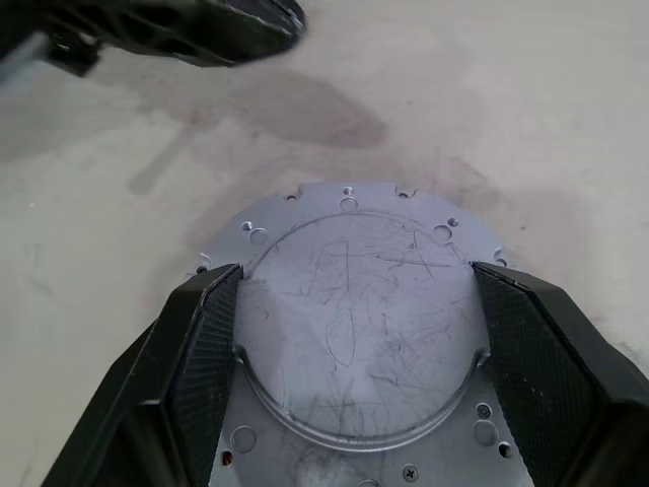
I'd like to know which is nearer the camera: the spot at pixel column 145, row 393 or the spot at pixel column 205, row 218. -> The spot at pixel column 145, row 393.
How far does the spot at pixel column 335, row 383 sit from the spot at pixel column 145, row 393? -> 4.2 centimetres
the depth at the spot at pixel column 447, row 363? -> 9.0 centimetres, roughly.
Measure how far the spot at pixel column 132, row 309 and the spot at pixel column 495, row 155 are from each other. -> 14.7 centimetres
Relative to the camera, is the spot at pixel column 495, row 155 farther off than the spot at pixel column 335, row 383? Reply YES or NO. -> YES
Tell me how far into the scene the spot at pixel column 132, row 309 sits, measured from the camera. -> Depth: 13.8 centimetres.
